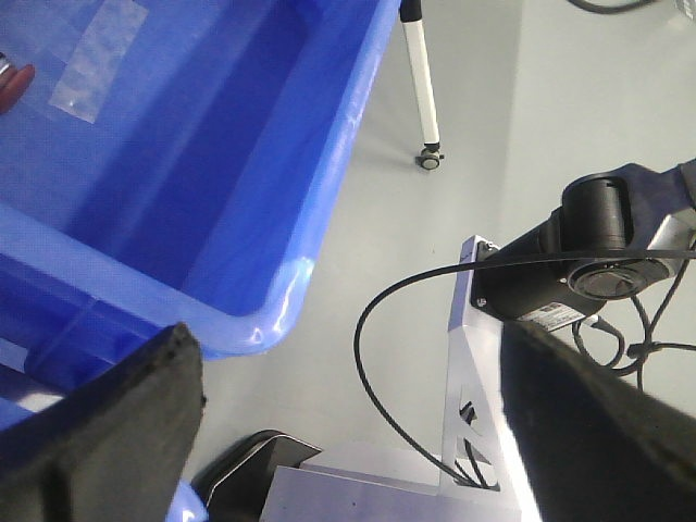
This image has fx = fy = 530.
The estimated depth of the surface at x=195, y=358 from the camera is 0.110 m.
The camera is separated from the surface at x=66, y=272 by 0.168 m.
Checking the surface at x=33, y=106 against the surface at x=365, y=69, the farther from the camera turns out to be the surface at x=33, y=106.
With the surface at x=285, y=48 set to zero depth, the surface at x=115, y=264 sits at -0.334 m.
